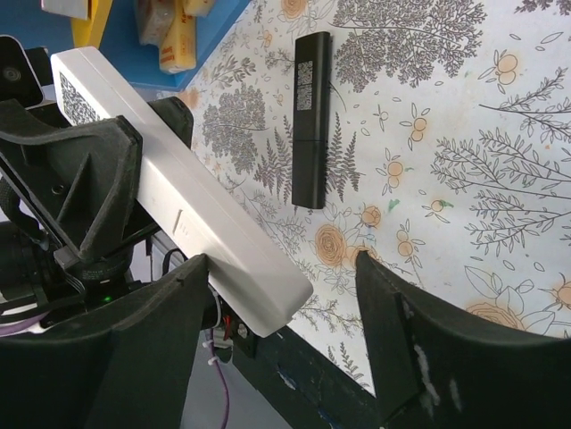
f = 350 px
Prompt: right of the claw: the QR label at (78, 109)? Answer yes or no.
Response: no

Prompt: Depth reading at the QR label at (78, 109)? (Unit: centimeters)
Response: 15.4 cm

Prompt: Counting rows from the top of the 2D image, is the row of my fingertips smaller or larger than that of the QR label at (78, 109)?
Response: larger

